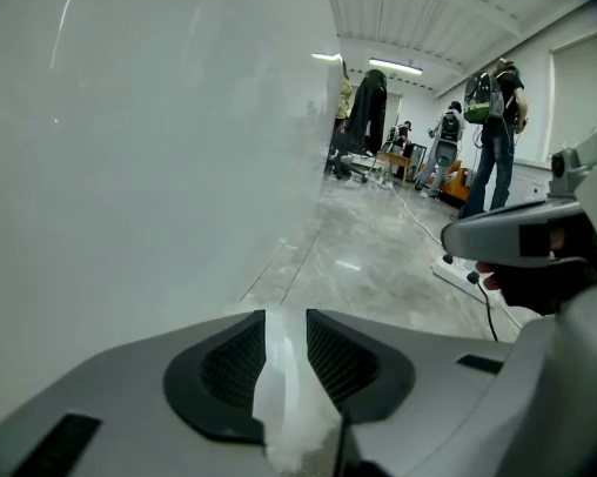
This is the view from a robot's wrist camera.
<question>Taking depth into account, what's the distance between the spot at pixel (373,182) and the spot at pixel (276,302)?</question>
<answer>approximately 2.089 metres</answer>
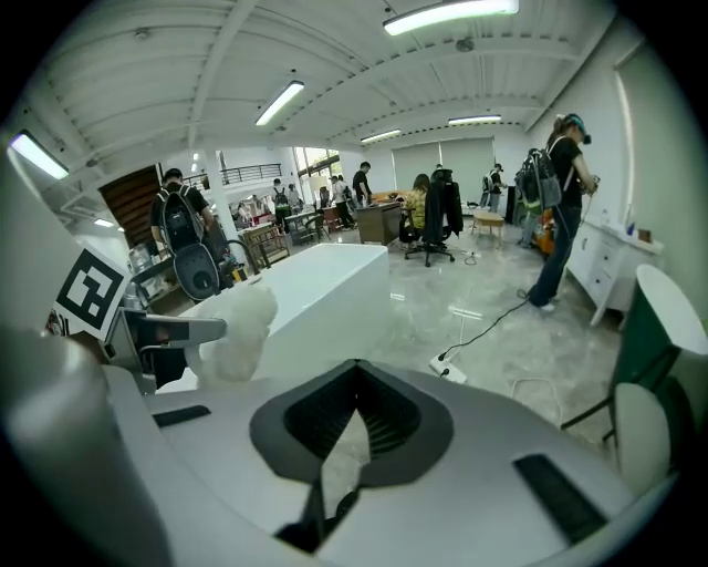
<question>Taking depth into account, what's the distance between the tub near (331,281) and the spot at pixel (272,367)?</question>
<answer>approximately 0.445 metres</answer>
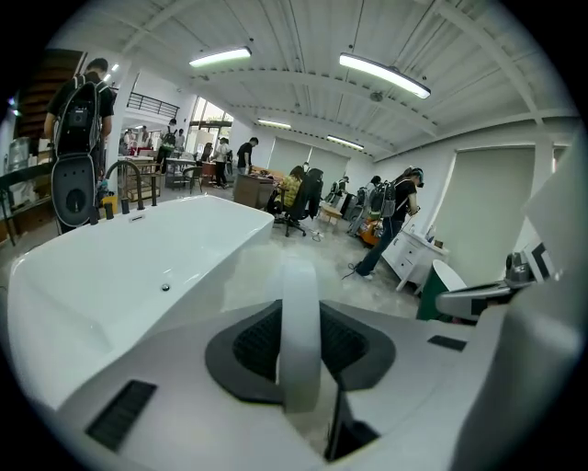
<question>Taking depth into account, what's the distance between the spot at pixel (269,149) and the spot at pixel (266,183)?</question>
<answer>approximately 3.340 metres</answer>
